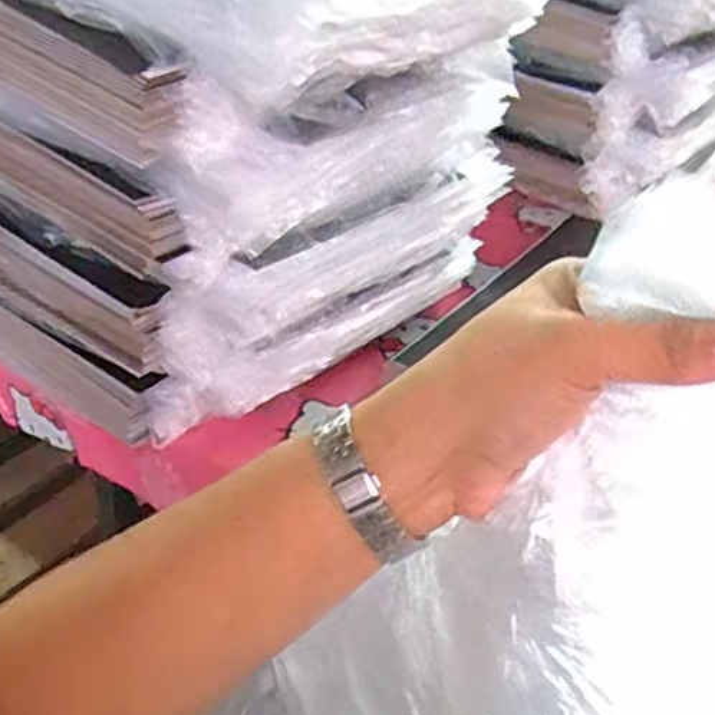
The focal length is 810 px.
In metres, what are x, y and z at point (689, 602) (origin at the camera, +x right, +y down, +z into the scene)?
(0.108, 0.081, 0.272)

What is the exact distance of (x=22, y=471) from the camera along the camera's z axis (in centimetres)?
133.8

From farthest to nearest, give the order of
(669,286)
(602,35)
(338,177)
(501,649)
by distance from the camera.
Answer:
1. (602,35)
2. (338,177)
3. (501,649)
4. (669,286)

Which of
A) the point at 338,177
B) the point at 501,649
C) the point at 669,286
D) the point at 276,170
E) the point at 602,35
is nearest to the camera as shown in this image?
the point at 669,286

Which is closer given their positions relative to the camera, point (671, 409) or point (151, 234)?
point (671, 409)

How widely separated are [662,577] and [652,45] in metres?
0.716

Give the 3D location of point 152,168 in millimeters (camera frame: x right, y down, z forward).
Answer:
(-122, -112, 482)

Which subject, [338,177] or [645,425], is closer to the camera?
[645,425]

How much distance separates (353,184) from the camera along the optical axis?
22.51 inches

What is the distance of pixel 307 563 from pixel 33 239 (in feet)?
1.260

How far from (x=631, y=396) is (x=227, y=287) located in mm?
316

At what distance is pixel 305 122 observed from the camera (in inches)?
19.14

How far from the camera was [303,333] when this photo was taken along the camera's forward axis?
0.608 m

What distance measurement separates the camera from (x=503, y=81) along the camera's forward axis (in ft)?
2.216

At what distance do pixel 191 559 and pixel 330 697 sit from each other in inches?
6.98

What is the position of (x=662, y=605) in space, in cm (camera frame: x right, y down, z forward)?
(10.0, 8.2, 27.3)

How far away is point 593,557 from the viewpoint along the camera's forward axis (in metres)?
0.275

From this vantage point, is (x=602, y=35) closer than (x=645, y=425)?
No

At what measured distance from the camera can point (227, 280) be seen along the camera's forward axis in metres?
0.533

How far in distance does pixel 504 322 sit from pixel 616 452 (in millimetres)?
57

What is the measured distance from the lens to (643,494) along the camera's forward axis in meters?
0.273

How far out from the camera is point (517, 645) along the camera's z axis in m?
0.287

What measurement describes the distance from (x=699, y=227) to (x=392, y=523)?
138 mm
